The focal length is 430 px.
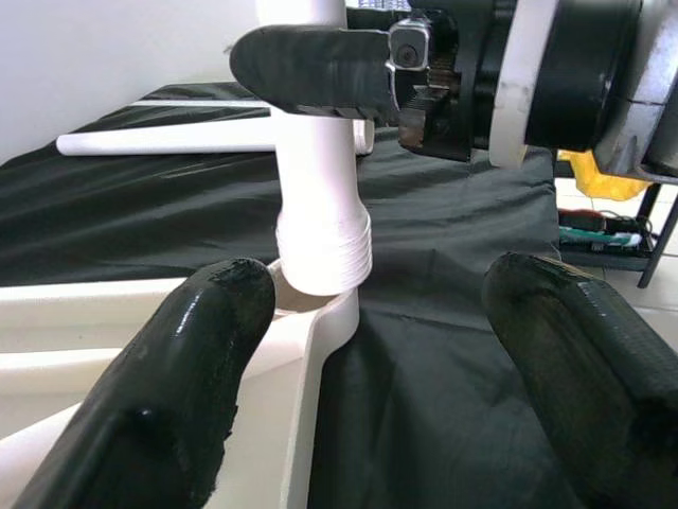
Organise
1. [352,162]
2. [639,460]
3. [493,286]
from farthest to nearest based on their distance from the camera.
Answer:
[352,162] → [493,286] → [639,460]

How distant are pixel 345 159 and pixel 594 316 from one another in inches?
5.03

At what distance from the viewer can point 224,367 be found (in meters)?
0.071

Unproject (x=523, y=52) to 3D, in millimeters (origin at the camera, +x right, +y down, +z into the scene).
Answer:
(44, -50, 106)

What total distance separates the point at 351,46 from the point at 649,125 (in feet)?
0.256

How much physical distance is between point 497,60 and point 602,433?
88 mm

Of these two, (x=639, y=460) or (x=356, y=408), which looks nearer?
(x=639, y=460)

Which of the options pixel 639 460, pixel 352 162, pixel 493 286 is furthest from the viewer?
pixel 352 162

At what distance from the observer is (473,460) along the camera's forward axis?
18.4 cm

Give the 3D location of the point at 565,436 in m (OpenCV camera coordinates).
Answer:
(0.036, 0.030, 0.070)

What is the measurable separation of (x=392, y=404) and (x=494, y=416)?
0.047m

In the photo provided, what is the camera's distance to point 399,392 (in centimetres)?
21.2

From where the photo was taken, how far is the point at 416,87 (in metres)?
0.118

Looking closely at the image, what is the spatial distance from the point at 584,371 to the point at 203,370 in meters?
0.058

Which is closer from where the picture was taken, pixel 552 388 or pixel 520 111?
pixel 552 388

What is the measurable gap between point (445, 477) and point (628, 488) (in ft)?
0.440

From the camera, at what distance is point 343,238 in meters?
0.195

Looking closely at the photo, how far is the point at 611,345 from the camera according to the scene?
2.46 inches

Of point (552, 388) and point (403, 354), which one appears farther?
point (403, 354)

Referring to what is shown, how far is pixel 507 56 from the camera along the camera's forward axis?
0.107 m

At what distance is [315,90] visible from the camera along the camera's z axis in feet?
0.430

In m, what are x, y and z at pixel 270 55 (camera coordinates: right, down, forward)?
(-0.023, -0.062, 0.135)

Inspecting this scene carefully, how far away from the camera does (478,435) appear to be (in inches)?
7.59
